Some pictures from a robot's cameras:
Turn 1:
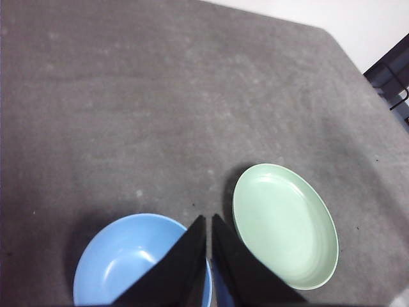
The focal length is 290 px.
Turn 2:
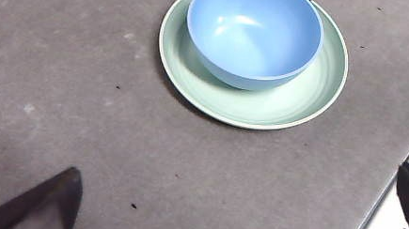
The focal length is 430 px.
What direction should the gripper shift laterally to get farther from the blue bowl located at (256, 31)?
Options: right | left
left

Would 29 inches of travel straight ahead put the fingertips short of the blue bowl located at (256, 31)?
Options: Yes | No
No

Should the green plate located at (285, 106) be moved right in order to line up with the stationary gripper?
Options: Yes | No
No

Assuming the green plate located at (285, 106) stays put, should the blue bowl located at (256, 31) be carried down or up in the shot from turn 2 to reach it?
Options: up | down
down

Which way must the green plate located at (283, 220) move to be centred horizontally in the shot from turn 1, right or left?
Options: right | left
left

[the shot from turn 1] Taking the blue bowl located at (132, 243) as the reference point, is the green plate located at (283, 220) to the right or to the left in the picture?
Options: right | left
right

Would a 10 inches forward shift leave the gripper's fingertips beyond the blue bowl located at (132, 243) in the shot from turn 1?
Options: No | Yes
Yes

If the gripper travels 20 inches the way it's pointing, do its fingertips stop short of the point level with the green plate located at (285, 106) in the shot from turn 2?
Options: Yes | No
No

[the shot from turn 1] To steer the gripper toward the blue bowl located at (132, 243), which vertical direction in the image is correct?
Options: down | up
down

